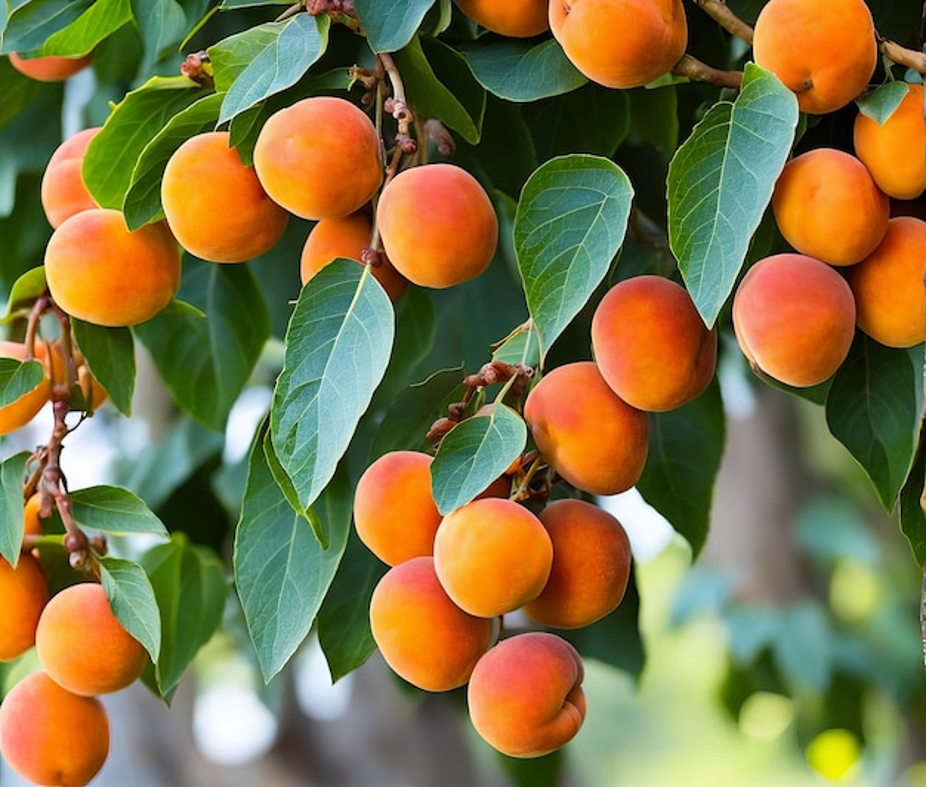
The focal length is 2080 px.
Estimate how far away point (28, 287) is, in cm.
83.8
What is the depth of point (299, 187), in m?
0.704
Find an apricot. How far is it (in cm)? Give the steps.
Position in the image: (111, 268)
Edge pixels: (45, 258), (179, 278)
Span in pixels = √((179 − 45)² + (278 − 258)²) = 135 px
Real span ≈ 5.1 cm
Depth = focal length × real span ÷ span in pixels = 2080 × 5.1 ÷ 135 = 78.6 cm
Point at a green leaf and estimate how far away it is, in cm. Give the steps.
Position in the image: (727, 185)
Edge pixels: (700, 312), (762, 70)
Span in pixels = √((762 − 700)² + (312 − 70)²) = 250 px
Real span ≈ 8.1 cm
Depth = focal length × real span ÷ span in pixels = 2080 × 8.1 ÷ 250 = 67.4 cm
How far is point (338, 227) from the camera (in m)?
0.749
